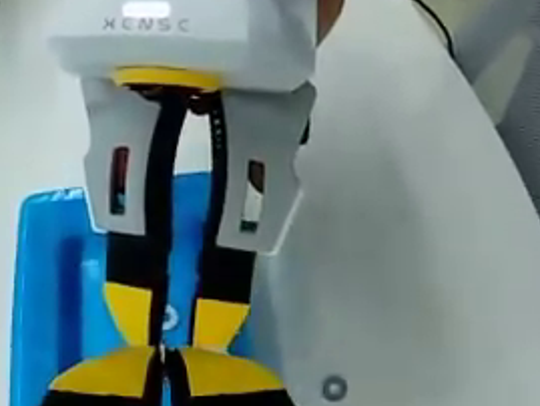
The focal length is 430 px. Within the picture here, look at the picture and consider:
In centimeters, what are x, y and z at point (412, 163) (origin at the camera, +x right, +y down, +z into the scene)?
(11.2, -2.7, 31.7)

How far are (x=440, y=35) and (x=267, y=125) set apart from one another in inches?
13.40

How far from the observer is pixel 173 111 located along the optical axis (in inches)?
6.12

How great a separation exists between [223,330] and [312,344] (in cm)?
10.4

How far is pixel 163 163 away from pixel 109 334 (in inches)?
5.37

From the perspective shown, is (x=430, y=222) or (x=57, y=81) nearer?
(x=430, y=222)

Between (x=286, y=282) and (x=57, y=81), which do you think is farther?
(x=57, y=81)

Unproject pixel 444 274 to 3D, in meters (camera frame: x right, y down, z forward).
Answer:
(0.124, 0.051, 0.278)

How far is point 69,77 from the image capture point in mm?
337

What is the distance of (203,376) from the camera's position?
9.3 cm

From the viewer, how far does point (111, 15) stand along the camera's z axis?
77 mm

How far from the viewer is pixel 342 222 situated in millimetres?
291

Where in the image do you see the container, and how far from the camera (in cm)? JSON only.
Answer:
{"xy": [51, 316], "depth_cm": 22.6}

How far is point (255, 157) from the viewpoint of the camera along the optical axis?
0.496ft

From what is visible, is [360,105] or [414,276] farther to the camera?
[360,105]

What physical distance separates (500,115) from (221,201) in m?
0.350

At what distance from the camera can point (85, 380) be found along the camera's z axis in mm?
82

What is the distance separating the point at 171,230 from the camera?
0.173 m
